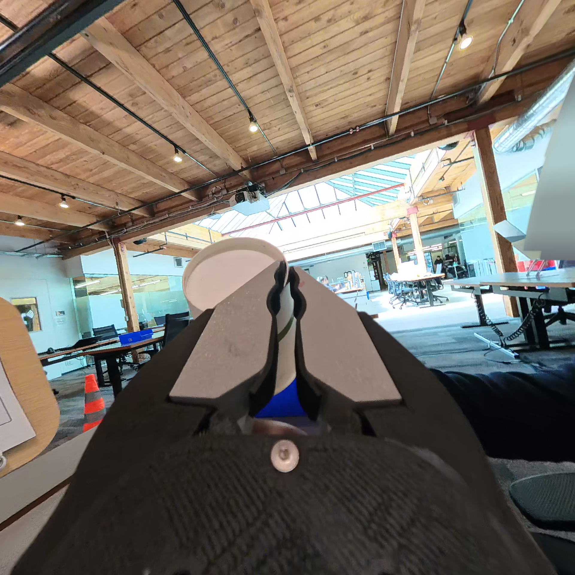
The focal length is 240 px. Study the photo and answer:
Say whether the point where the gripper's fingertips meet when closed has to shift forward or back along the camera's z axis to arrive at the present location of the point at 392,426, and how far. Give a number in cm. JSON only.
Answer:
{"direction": "back", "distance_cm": 9.4}

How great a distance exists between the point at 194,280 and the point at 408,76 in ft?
13.868

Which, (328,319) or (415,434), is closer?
(415,434)

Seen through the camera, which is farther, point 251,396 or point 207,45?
point 207,45

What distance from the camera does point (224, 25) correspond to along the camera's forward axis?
2.170 meters

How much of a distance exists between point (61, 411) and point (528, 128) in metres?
7.373

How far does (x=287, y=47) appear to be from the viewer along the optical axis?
8.022 feet

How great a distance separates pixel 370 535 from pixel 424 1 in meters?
3.378

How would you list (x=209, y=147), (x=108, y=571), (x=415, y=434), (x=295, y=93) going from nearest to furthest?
(x=108, y=571), (x=415, y=434), (x=295, y=93), (x=209, y=147)

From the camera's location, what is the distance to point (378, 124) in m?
3.831

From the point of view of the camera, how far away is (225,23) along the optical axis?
214.8 cm

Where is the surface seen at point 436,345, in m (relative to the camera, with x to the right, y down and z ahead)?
(1.877, 0.732, 3.046)

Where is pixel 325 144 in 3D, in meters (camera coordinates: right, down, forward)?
(0.645, -2.422, 4.077)

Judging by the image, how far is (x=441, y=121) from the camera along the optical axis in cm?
363.0

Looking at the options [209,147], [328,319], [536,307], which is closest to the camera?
[328,319]

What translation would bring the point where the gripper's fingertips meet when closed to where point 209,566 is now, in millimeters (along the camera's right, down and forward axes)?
(-12, 57, -116)

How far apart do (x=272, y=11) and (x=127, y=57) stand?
134.3cm

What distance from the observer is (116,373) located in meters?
2.650

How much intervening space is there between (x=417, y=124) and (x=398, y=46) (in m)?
1.388

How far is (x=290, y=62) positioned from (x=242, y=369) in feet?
11.589

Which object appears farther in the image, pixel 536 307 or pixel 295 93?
pixel 295 93

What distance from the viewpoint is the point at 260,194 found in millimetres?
4074

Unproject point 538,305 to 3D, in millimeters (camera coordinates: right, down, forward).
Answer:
(1928, 134, 1852)

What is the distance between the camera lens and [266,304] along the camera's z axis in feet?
0.323

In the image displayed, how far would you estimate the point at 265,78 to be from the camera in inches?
108.72

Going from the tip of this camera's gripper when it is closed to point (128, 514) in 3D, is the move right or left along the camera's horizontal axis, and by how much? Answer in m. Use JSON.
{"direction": "left", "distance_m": 0.027}

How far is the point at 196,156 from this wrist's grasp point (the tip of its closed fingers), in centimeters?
454.4
